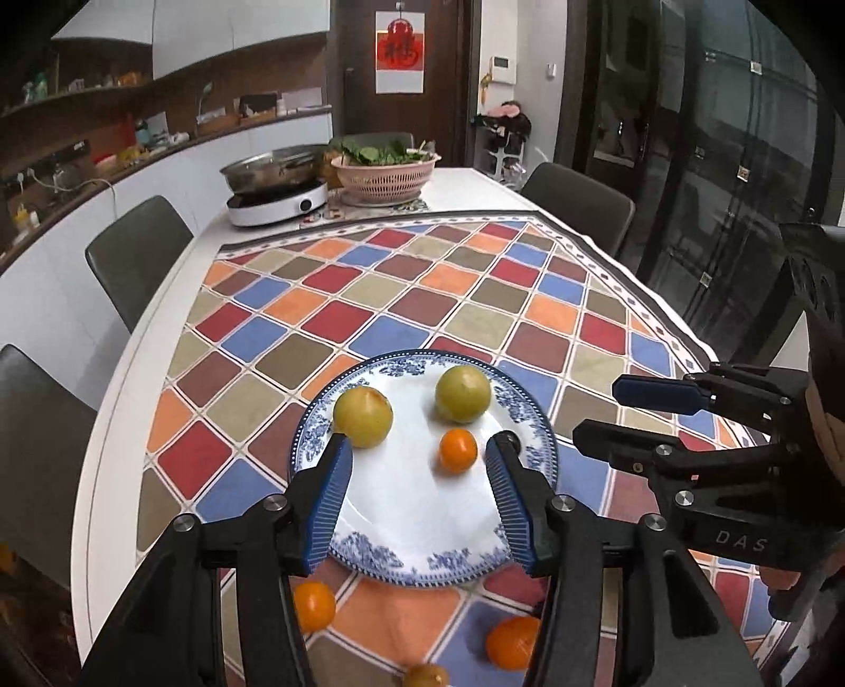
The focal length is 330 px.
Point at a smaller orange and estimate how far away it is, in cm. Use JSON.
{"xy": [459, 449], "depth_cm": 23.3}
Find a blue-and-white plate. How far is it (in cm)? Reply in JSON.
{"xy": [412, 526], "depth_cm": 21.4}
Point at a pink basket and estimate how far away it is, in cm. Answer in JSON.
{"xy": [391, 182], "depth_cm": 60.6}
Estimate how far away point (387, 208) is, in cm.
67.0
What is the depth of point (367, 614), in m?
0.168
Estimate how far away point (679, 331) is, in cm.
39.1
